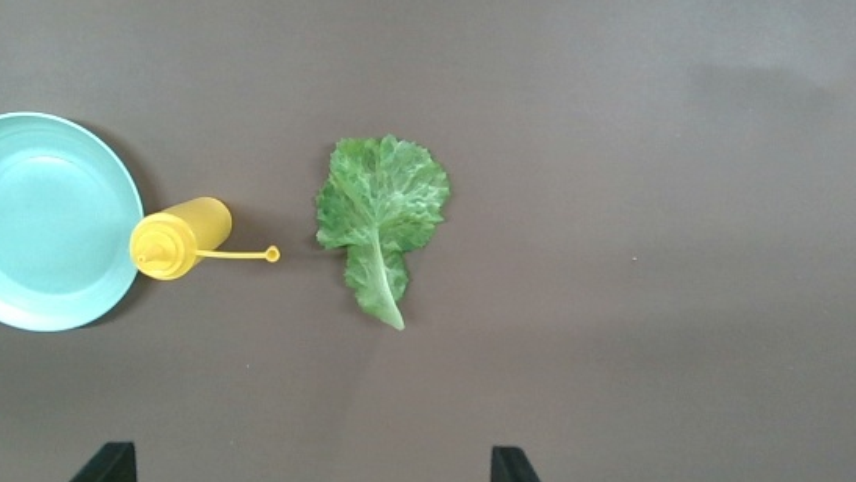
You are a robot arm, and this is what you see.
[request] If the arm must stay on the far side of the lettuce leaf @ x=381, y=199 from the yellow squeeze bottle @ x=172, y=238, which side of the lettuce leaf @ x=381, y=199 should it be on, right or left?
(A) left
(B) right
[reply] (B)
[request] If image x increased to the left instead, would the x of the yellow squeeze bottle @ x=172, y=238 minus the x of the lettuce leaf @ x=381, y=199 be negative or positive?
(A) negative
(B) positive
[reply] (B)
